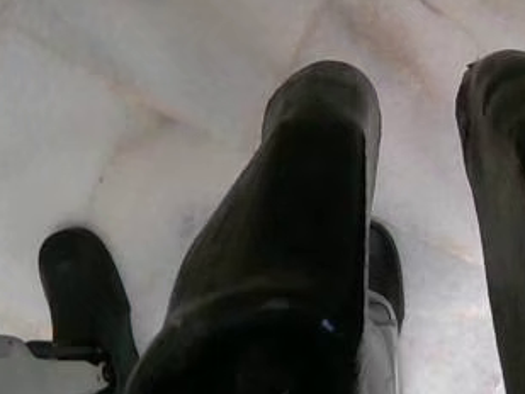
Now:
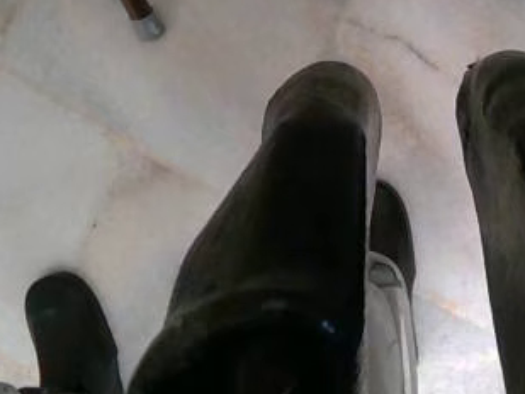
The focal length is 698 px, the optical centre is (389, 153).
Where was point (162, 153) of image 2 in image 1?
[168, 105]
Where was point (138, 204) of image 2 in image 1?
[145, 156]
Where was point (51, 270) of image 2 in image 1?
[63, 226]
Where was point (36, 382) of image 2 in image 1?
[48, 337]
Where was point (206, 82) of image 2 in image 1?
[211, 32]
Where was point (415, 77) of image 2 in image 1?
[419, 22]
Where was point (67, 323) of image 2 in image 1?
[75, 276]
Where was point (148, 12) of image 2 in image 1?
out of view
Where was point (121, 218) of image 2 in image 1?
[128, 170]
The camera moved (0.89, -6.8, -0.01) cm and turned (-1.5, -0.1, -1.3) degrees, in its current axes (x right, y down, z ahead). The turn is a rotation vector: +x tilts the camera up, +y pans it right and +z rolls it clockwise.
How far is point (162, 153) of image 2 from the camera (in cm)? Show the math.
Same point in image 1: (168, 105)
Lens distortion: small
Corrected for the turn = (168, 105) rotated by (1.5, 0.1, 1.3) degrees = (170, 82)
Disparity in y = 82 - 153 = -71 px
Pixels from centre = 82 - 153 = -71 px
Depth = (focal length · move down - pixels from centre · move ahead) / disparity = (698 · (-6.8) - (-71) · (-0.01)) / (-71) = (-4746.4 - 0.71) / (-71) = -4747.11 / (-71) = 66.9 cm
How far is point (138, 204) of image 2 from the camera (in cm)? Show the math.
Same point in image 1: (145, 156)
Lens distortion: small
Corrected for the turn = (145, 156) rotated by (1.5, 0.1, 1.3) degrees = (146, 132)
Disparity in y = 132 - 204 = -72 px
Pixels from centre = 132 - 153 = -21 px
Depth = (focal length · move down - pixels from centre · move ahead) / disparity = (698 · (-6.8) - (-21) · (-0.01)) / (-72) = (-4746.4 - 0.21) / (-72) = -4746.61 / (-72) = 65.9 cm
